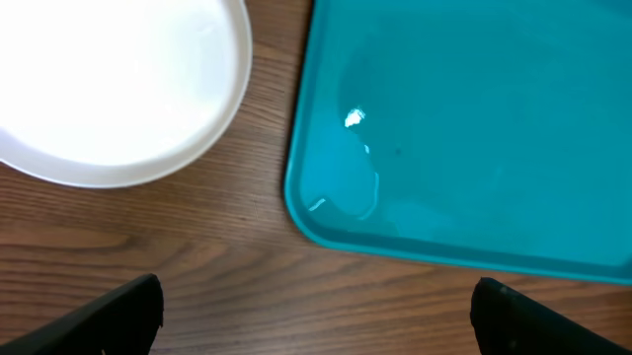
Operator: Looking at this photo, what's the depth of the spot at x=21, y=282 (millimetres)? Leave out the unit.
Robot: 211
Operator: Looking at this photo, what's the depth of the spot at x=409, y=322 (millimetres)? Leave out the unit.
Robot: 283
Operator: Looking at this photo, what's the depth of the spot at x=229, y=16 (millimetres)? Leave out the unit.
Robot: 230
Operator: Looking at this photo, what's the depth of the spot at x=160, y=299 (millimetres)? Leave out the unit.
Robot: 96
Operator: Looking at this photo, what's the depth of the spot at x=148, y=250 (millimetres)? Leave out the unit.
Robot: 231
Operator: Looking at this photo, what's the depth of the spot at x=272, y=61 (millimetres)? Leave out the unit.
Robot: 254
